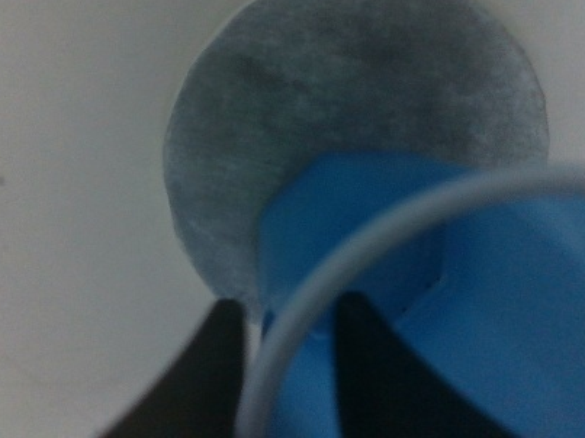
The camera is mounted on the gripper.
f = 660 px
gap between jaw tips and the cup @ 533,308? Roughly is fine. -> about 8 centimeters
